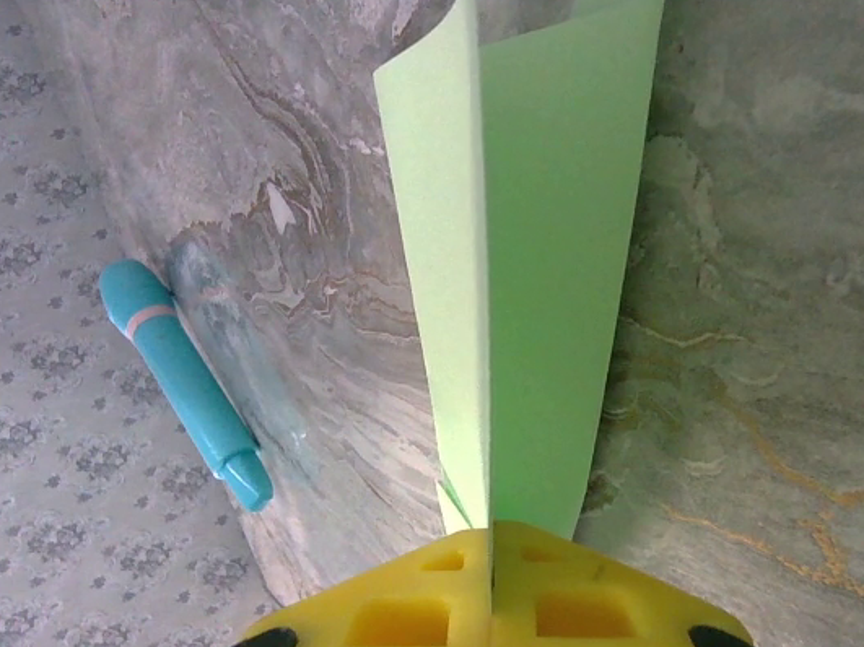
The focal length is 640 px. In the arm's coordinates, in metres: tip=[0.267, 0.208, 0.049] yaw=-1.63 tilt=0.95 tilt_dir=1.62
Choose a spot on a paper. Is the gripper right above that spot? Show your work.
Paper: pixel (532, 252)
Spot straight below the gripper: (653, 457)
Gap right in the picture ~ -0.016 m
Gap up in the picture ~ 0.038 m
Picture right, in the arm's axes = (cos(yaw), sin(yaw)) = (cos(-1.63), sin(-1.63)) = (-0.059, -0.998)
Picture up, in the arm's axes = (-sin(yaw), cos(yaw)) = (0.998, -0.059)
Move = gap right * picture right + gap up * picture up = -0.016 * (-0.059, -0.998) + 0.038 * (0.998, -0.059) = (0.039, 0.014) m
Goal = tip + move = (0.267, 0.208) + (0.039, 0.014) = (0.306, 0.222) m
Distance to move = sqrt(0.039**2 + 0.014**2) = 0.041 m
Lined up (within 0.02 m)? 0.041 >= 0.02, so no
